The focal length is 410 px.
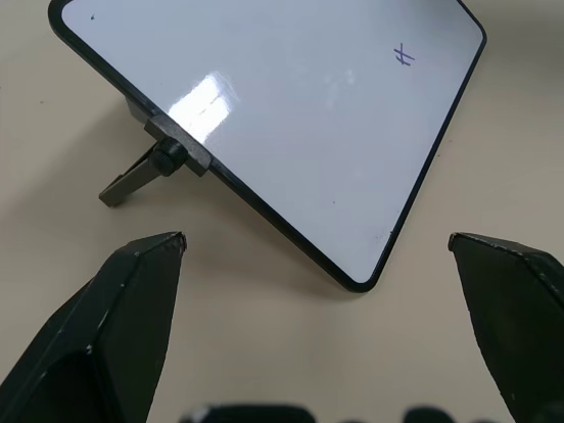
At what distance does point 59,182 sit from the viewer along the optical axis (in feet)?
0.853

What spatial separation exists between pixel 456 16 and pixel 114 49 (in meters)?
0.271

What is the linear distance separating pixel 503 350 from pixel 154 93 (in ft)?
0.517

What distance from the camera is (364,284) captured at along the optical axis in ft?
0.677

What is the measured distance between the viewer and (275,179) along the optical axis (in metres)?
0.195

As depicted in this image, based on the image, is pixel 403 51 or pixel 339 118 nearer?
pixel 339 118

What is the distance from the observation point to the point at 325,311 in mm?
204

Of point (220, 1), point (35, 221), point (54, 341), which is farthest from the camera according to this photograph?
point (35, 221)

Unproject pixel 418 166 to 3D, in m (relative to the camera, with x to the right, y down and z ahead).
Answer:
(0.085, -0.028, 0.249)

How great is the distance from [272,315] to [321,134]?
0.323 feet

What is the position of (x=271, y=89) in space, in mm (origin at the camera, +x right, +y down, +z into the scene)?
(-5, -63, 207)

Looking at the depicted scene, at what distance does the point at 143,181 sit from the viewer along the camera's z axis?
0.195 m

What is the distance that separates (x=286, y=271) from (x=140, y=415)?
0.488ft

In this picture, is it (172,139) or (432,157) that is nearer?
(172,139)

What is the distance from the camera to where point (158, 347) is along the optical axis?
8.1cm

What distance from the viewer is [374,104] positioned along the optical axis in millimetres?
245

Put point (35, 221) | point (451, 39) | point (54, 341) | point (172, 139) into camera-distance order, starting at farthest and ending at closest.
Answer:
1. point (451, 39)
2. point (35, 221)
3. point (172, 139)
4. point (54, 341)

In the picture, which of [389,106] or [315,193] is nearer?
[315,193]

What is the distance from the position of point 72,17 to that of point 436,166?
21.3 cm

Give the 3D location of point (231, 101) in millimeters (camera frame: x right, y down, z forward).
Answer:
(-24, -52, 193)

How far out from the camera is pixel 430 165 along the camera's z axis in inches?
10.16

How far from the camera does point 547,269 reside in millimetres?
72
